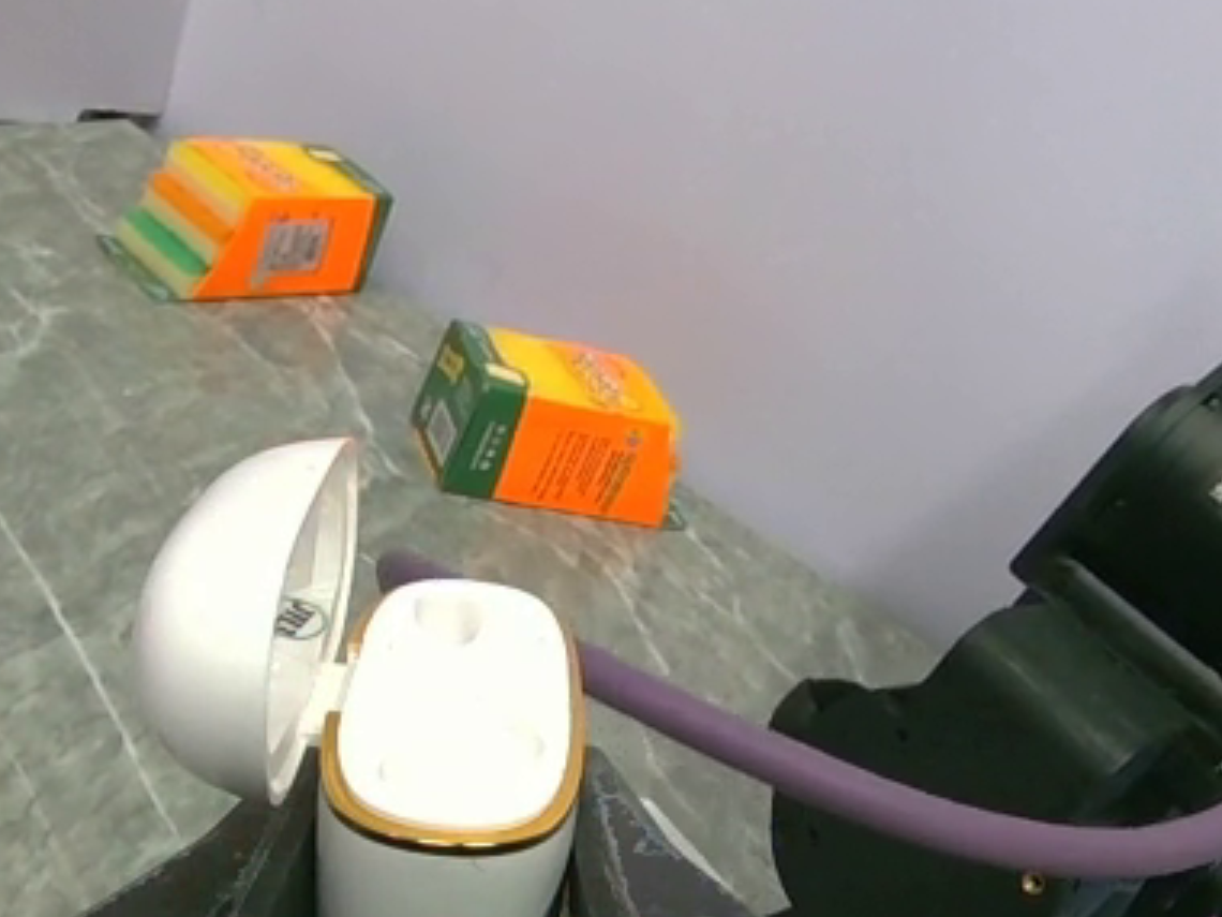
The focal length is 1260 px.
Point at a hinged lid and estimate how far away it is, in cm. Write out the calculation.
Location: (246, 593)
Endpoints: (142, 601), (343, 624)
Span in pixels = sqrt((343 - 142)**2 + (624 - 601)**2) = 202 px
Physical span ~ 2.1 cm
Distance = focal length * physical span / span in pixels = 1260 * 2.1 / 202 = 13.1 cm
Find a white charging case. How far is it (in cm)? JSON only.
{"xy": [445, 722], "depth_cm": 12.6}
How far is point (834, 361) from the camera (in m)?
0.767
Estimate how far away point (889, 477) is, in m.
0.776
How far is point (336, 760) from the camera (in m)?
0.122
